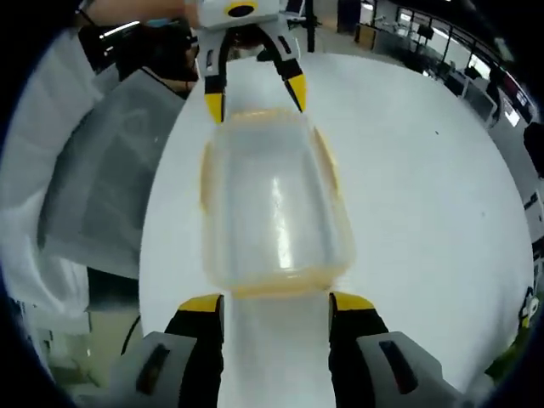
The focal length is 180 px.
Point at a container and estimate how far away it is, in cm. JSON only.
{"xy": [272, 208], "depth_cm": 19.1}
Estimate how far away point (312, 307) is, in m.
0.160
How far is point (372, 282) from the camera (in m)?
0.163
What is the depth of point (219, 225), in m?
0.193
